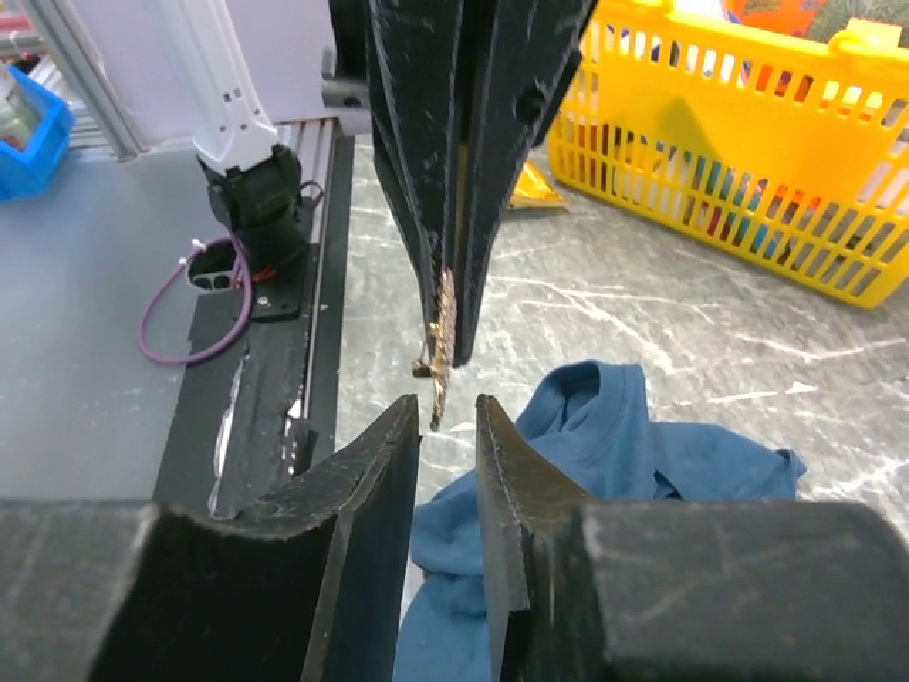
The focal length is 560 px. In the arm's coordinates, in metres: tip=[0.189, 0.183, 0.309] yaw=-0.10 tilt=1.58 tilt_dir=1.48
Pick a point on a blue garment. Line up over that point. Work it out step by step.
Blue garment: at (585, 419)
Spot straight below the gripper: (482, 649)
Error right in the picture ~ 0.075 m
Error up in the picture ~ 0.123 m
Picture right, in the arm's axes = (cos(yaw), sin(yaw)) = (cos(-0.10), sin(-0.10)) = (0.995, -0.100)
Picture up, in the arm's axes = (-sin(yaw), cos(yaw)) = (0.100, 0.995)
Move = error right * picture right + error up * picture up = 0.075 * (0.995, -0.100) + 0.123 * (0.100, 0.995) = (0.087, 0.115) m
New position = tip + move = (0.189, 0.183) + (0.087, 0.115) = (0.276, 0.298) m
Distance to move = sqrt(0.087**2 + 0.115**2) = 0.144 m
Lined up before the move (within 0.02 m)? 0.144 >= 0.02, so no
